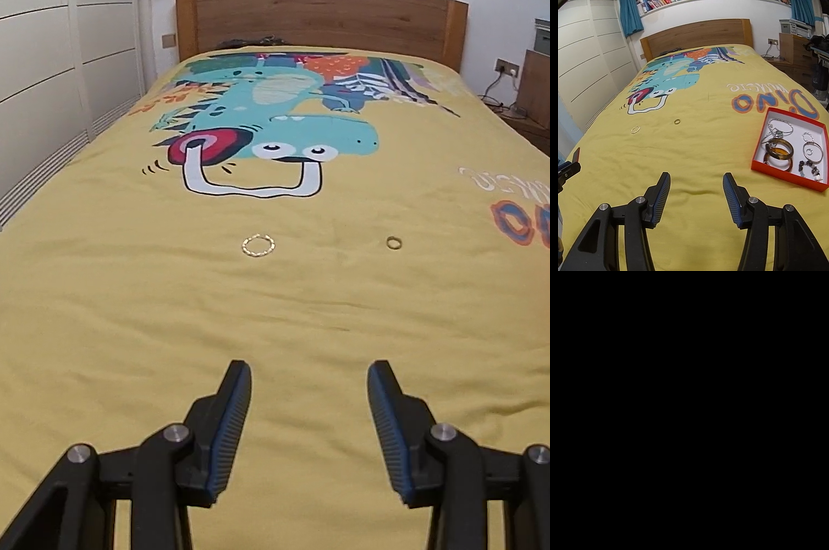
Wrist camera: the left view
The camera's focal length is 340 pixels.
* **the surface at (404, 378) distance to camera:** 28.0 centimetres
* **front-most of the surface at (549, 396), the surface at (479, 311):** the surface at (549, 396)
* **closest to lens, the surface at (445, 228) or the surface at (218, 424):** the surface at (218, 424)
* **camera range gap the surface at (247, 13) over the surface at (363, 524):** 117.1 centimetres
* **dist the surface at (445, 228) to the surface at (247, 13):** 164.7 centimetres
